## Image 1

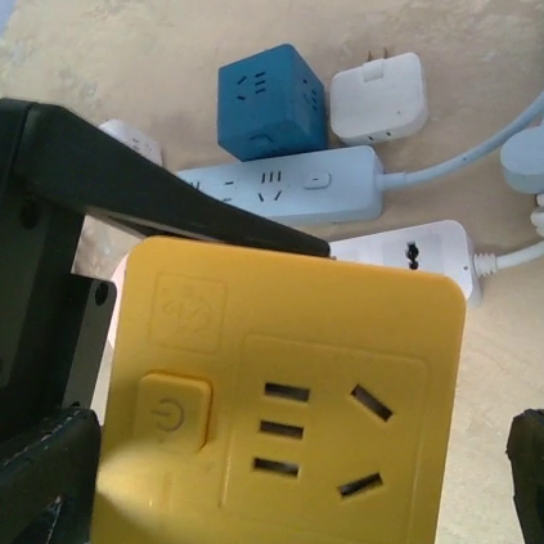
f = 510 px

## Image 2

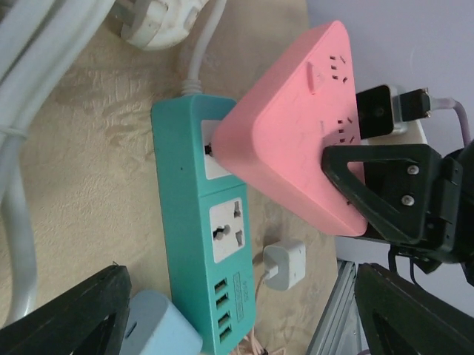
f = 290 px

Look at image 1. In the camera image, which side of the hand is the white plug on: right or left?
Right
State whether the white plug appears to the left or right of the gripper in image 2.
Left
